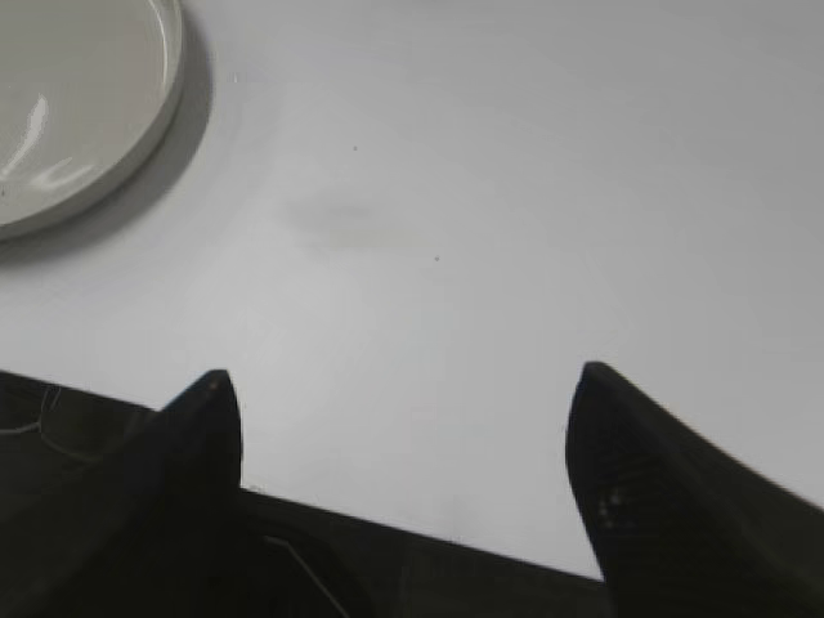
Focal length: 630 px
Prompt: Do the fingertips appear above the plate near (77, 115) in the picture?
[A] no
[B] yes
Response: [A]

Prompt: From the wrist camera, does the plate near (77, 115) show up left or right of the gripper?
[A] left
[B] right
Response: [A]

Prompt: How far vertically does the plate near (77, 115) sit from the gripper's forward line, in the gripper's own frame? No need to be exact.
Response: 15 mm up

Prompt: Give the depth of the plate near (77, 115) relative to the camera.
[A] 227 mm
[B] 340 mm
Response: [B]

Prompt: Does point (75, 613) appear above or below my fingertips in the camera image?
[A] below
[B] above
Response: [A]

